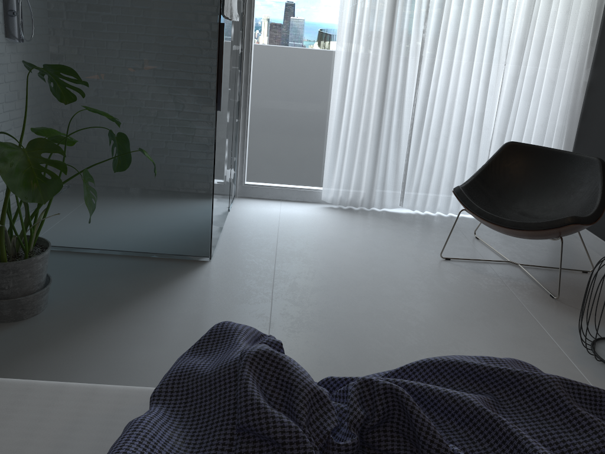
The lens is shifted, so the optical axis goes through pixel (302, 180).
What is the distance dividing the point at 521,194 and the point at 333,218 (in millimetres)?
1264

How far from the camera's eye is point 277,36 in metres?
3.79

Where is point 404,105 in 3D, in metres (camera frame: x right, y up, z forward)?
(0.75, 0.55, 3.83)

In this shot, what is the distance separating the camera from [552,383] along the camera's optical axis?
97 centimetres

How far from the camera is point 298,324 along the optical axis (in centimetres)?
233

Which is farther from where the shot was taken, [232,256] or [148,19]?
[232,256]

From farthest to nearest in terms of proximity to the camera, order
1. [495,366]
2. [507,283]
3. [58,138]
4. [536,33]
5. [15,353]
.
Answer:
[536,33] → [507,283] → [58,138] → [15,353] → [495,366]

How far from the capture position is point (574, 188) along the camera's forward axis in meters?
3.15

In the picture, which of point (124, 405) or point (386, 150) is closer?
point (124, 405)

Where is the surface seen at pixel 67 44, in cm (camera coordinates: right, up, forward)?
(-116, 67, 258)

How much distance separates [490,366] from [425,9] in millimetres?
3064

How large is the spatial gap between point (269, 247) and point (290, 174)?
3.41 feet

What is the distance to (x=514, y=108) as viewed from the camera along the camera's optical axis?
383 centimetres

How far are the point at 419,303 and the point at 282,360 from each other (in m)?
1.79

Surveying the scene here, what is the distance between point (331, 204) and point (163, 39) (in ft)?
6.41

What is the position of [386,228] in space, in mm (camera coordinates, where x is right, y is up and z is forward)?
(587, -335, 3637)

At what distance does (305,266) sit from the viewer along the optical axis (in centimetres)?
293

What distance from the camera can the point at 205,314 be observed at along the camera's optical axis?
2348 millimetres

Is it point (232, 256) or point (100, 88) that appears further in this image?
point (232, 256)

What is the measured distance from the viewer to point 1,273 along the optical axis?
81.8 inches

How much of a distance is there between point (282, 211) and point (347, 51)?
123 centimetres

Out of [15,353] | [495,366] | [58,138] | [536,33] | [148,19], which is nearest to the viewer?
[495,366]

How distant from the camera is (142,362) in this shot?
6.50 feet
